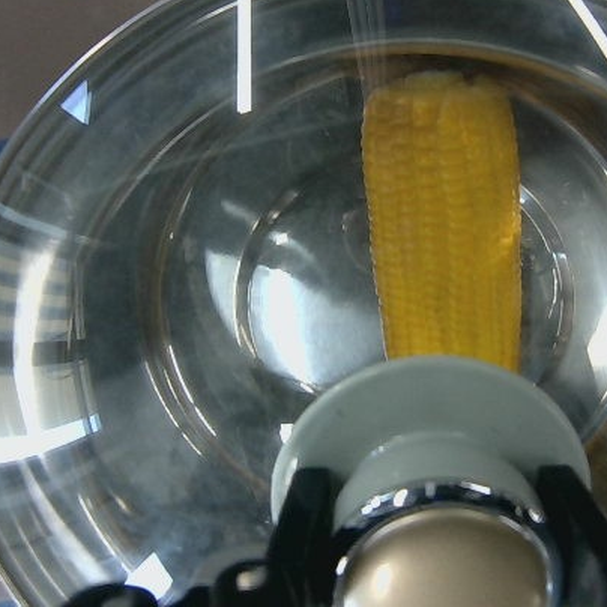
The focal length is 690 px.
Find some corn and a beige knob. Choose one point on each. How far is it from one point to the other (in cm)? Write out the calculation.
Corn: pixel (442, 170), depth ≈ 20.9 cm
Beige knob: pixel (439, 555), depth ≈ 12.5 cm
Offset across the image ≈ 7.9 cm
Depth offset = 20.9 - 12.5 = 8.4 cm
Total distance = sqrt(offset across the image^2 + depth offset^2) = sqrt(7.9^2 + 8.4^2) = 11.5 cm
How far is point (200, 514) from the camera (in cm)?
22.9
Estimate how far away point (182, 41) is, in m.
0.17
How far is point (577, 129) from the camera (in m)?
0.23
